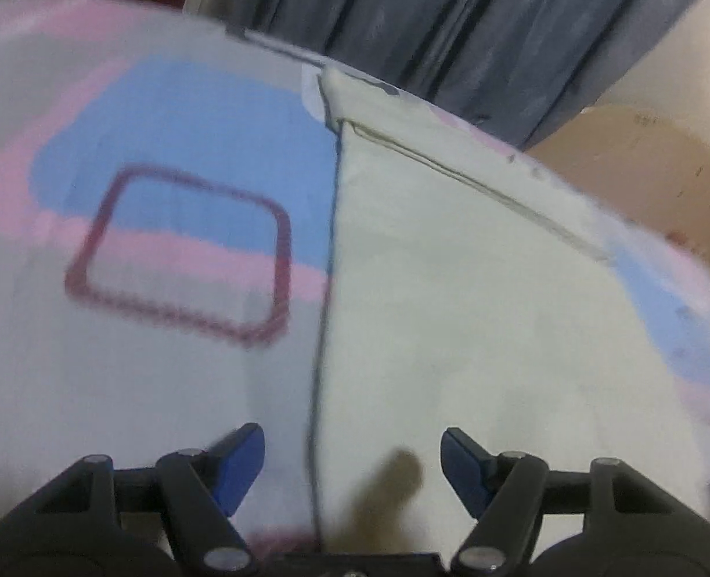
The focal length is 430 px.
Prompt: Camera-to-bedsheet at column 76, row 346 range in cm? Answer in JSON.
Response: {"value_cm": 14.2}

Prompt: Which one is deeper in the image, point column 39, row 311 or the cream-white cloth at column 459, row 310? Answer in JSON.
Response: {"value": "cream-white cloth at column 459, row 310"}

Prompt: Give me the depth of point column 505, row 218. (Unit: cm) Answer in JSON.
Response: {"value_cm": 39.1}

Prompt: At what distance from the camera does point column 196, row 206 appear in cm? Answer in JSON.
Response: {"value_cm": 22.5}

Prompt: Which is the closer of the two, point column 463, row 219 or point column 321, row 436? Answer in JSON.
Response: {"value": "point column 321, row 436"}

